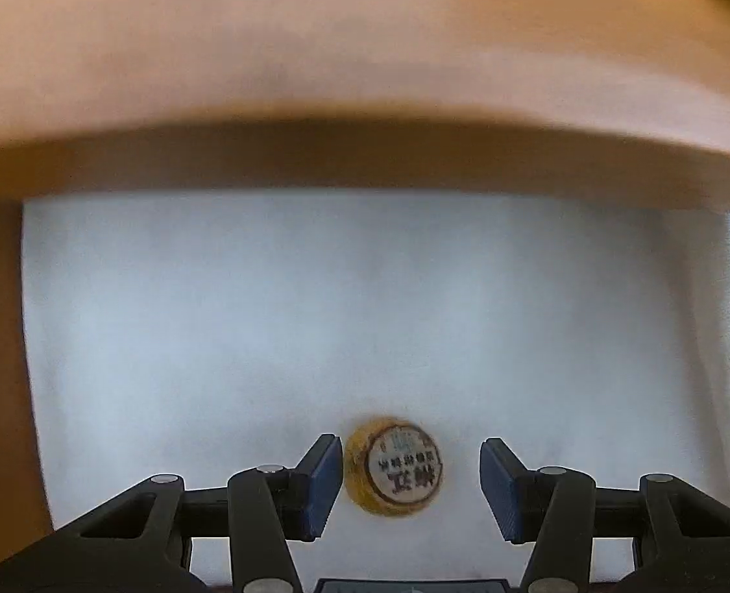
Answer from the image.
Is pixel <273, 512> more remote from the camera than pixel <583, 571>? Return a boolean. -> true
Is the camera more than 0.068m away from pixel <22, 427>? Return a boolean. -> true
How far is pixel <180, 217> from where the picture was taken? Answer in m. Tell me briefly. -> 0.173m from the camera.
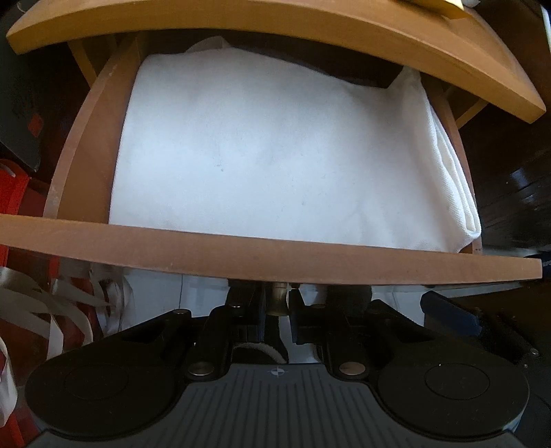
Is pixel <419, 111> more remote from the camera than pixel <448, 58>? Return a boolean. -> true
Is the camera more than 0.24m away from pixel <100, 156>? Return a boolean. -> false
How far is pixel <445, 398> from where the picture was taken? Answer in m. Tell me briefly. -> 0.042m from the camera.
